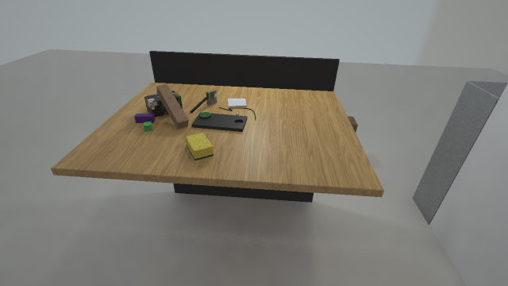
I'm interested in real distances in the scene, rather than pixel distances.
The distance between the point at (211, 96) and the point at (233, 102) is 112 millimeters.
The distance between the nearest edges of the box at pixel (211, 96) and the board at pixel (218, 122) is 99 millimeters.
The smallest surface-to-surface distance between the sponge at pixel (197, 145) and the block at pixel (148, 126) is 188 millimeters.
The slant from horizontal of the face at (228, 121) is 0°.
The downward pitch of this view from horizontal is 32°.
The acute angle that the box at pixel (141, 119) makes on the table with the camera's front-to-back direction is 87°.
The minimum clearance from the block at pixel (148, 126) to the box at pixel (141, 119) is 33 millimeters.
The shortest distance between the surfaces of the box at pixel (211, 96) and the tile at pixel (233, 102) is 53 millimeters.
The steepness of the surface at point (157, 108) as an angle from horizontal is 90°.
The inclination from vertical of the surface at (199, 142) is 90°.
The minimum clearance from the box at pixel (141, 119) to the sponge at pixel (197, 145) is 239 millimeters.
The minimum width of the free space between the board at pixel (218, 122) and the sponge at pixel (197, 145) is 98 millimeters.
